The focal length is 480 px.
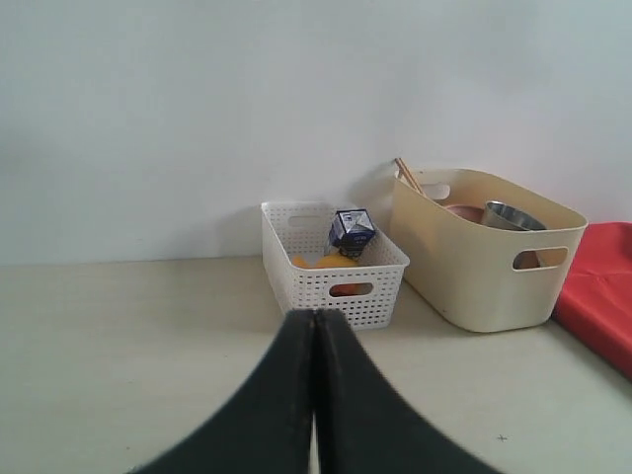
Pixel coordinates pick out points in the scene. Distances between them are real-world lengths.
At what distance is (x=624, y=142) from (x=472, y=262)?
465 mm

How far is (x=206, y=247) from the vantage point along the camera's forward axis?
712 millimetres

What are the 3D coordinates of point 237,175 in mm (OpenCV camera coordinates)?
(-108, -56, 680)

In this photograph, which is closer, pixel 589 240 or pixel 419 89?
pixel 419 89

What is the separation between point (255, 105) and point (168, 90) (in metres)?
0.110

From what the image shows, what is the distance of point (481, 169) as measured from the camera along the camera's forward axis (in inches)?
30.86

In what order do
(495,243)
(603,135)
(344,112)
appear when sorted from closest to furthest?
(495,243) → (344,112) → (603,135)

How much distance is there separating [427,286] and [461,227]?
121 mm

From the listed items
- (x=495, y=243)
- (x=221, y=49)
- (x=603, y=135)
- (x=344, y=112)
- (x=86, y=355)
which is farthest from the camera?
(x=603, y=135)

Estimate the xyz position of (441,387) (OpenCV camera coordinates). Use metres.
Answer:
(0.131, 0.177, 0.501)

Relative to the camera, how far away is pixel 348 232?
24.47 inches

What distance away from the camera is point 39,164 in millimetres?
608

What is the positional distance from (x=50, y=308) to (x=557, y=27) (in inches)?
30.48

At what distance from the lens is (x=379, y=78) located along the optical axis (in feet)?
2.221

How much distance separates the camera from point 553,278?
23.23 inches

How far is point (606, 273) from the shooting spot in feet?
2.486

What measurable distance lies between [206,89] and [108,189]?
0.606 ft

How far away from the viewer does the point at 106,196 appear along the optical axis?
645mm

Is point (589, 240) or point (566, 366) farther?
point (589, 240)

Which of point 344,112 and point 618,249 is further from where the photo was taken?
point 618,249

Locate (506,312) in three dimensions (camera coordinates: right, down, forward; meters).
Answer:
(0.231, 0.117, 0.589)

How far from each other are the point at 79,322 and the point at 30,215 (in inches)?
6.92

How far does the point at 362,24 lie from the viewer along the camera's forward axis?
0.640 meters
